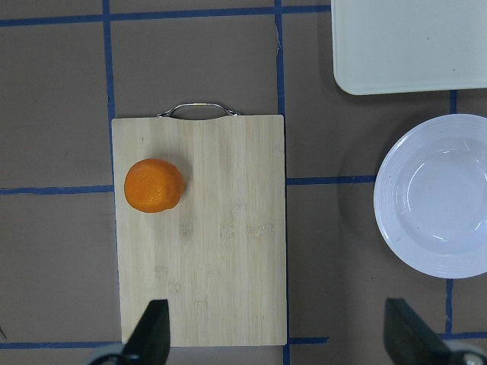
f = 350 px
Prompt: Work out whether, in its camera frame, the gripper shifts up or down to point straight at the orange.
Response: up

Prompt: Estimate the straight-line distance from the gripper tips to the round plate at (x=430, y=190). [metres] Roughly is fine.
Response: 0.43 meters

Prompt: How much lateral travel brings the tool tip in line with the orange? [metres] Roughly is fine.
Response: 0.13 meters to the left

Prompt: Quick check: fingertips to the orange, along the approach axis, how far? [metres] Roughly is fine.
Response: 0.28 meters

